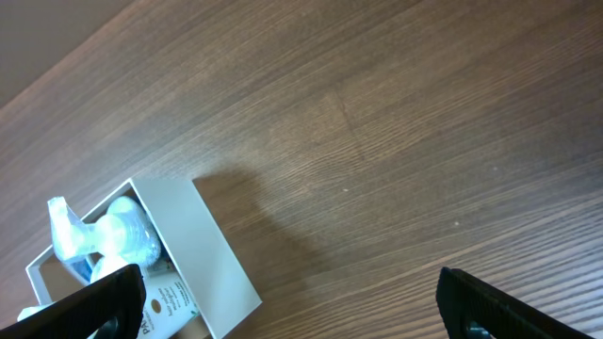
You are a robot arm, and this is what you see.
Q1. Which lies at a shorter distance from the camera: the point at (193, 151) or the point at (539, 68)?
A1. point at (539, 68)

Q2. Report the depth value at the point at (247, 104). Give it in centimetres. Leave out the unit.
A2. 39.4

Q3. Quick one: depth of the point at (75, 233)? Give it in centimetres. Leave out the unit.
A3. 25.4

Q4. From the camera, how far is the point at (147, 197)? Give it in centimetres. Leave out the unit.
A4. 31.5

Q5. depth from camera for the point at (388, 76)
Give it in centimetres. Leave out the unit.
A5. 34.5

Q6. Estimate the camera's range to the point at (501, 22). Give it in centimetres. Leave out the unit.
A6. 31.5

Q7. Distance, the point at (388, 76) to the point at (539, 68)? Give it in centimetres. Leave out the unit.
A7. 14.5

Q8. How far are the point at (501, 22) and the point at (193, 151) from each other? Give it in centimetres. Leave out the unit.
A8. 38.9

